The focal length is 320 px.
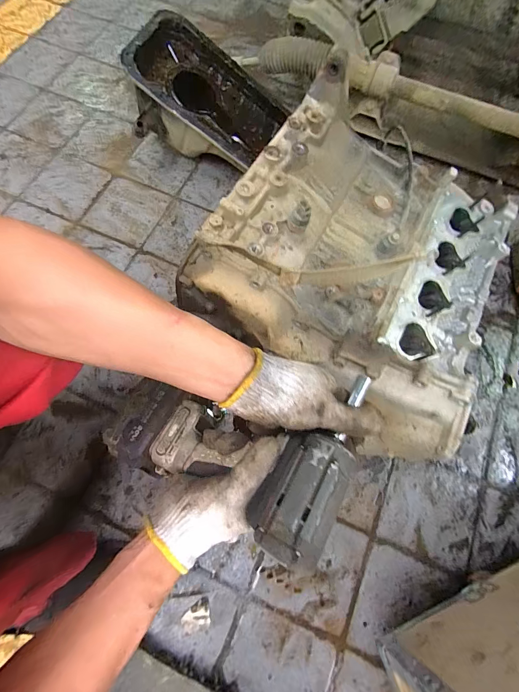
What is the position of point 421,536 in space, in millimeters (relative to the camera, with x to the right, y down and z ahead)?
(261, 307, 518)

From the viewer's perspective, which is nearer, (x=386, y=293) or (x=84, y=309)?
(x=84, y=309)

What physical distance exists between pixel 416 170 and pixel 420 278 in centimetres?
17.8

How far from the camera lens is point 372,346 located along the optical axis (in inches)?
14.75

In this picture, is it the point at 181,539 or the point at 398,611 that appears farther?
the point at 398,611

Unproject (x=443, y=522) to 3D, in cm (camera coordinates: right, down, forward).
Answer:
(30.2, 28.8, 52.5)

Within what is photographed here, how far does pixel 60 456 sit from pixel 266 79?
97.0cm

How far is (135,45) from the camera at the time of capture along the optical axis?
0.59 m

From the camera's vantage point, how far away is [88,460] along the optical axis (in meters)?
0.54

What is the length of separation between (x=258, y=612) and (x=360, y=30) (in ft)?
3.57

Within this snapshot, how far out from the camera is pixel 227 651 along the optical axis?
1.532 ft

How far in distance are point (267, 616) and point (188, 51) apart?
3.455 feet

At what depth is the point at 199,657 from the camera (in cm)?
46.1

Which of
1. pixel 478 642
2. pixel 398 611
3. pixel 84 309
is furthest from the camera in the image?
pixel 398 611

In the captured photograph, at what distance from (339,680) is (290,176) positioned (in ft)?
2.33

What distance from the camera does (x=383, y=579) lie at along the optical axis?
49.9 cm

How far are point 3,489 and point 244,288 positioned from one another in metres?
0.53

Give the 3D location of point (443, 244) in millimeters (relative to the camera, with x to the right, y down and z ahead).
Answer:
(263, -145, 459)

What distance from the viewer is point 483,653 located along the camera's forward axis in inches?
13.22

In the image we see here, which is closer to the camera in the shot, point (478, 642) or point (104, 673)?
point (104, 673)

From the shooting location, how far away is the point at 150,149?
0.77 m

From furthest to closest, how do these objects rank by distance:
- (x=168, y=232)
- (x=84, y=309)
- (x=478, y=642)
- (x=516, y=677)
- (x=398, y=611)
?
(x=168, y=232), (x=398, y=611), (x=478, y=642), (x=516, y=677), (x=84, y=309)

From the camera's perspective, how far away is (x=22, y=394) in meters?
0.32
